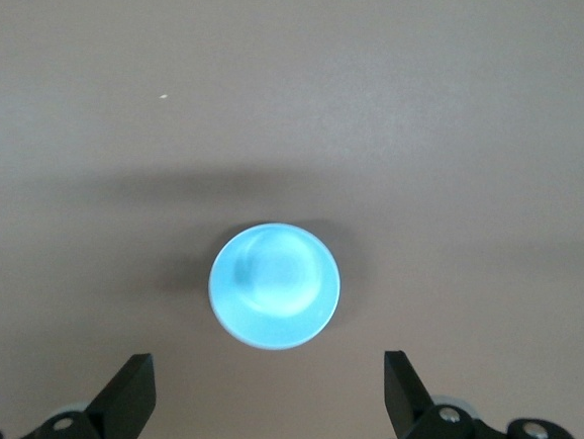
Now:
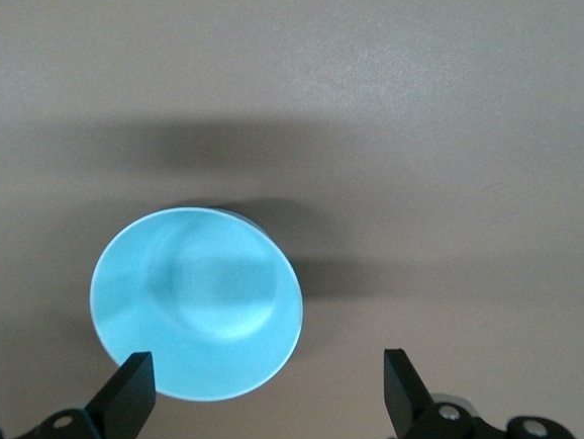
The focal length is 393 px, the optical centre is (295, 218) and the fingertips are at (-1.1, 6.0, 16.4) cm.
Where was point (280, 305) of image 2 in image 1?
[324, 287]
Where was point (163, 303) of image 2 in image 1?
[244, 290]
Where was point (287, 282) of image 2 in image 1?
[329, 273]
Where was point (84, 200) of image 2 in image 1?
[194, 224]
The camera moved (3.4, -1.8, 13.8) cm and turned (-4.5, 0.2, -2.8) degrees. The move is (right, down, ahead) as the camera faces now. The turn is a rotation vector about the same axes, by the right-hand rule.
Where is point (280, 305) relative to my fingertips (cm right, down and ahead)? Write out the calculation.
Same point in image 1: (324, 287)
Lens distortion: small
With the camera's turn undone = (324, 287) rotated by (4.5, -0.2, 2.8) degrees = (320, 257)
Shift in y = 257 - 305 = -48 px
Pixels from centre = 257 - 218 = 39 px
Depth = (focal length * move down - pixels from centre * move ahead) / shift = (393 * (-1.8) - 39 * 13.8) / (-48) = (-707.4 - 538.2) / (-48) = -1245.6 / (-48) = 25.9 cm
Right of the camera = (x - centre x) * depth / focal length = (280 - 295) * 25.9 / 393 = -1.0 cm
Down from the camera = (y - centre y) * depth / focal length = (305 - 218) * 25.9 / 393 = 5.7 cm
From the fingertips = (right, down, depth) - fingertips = (-1.0, 5.7, 25.9) - (-1.1, 6.0, 16.4) = (0.1, -0.3, 9.5) cm
Between the fingers? no
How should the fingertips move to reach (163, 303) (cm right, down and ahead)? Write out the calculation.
Same point in image 1: (244, 290)
Lens distortion: small
With the camera's turn undone = (244, 290) rotated by (4.5, -0.2, 2.8) degrees = (240, 256)
Shift in x = 240 - 163 = 77 px
Pixels from centre = 240 - 295 = -55 px
Depth = (focal length * move right - pixels from centre * move ahead) / shift = (393 * 3.4 - (-55) * 13.8) / 77 = (1336.2 - (-759)) / 77 = 2095.2 / 77 = 27.2 cm
Right of the camera ~ -9.3 cm
Down from the camera ~ 6.0 cm
From the fingertips = (right, down, depth) - fingertips = (-9.3, 6.0, 27.2) - (-1.1, 6.0, 16.4) = (-8.2, 0.0, 10.8) cm
Between the fingers? no
